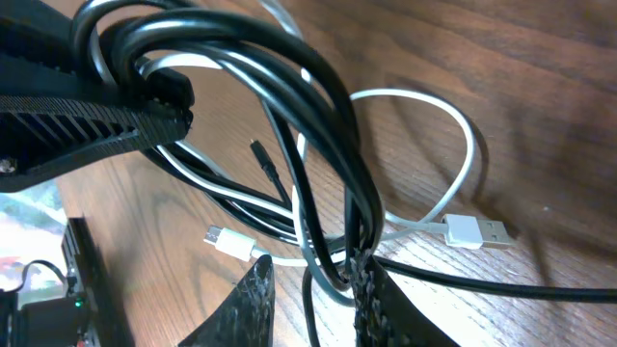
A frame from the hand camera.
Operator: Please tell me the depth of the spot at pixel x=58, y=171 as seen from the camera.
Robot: That's 11.5 cm.
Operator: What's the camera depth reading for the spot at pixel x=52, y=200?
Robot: About 83.6 cm.
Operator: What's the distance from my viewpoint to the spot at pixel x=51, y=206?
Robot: That's 84.3 cm.
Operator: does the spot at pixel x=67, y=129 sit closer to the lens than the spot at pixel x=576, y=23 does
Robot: yes
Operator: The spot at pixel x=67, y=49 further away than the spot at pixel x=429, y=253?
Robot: no
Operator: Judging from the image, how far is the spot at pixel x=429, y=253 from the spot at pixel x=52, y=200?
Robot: About 101.0 cm, straight-line.
